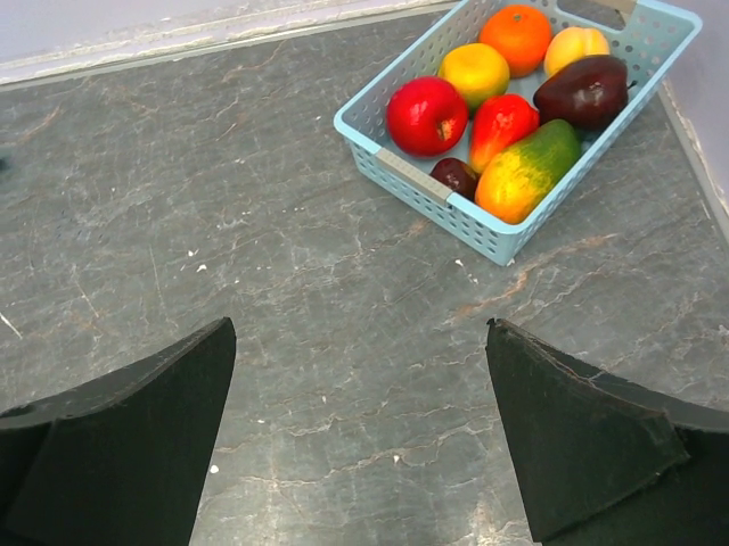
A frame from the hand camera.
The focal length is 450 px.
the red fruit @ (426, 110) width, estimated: 77 mm
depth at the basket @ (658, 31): 425 mm
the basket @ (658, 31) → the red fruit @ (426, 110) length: 239 mm
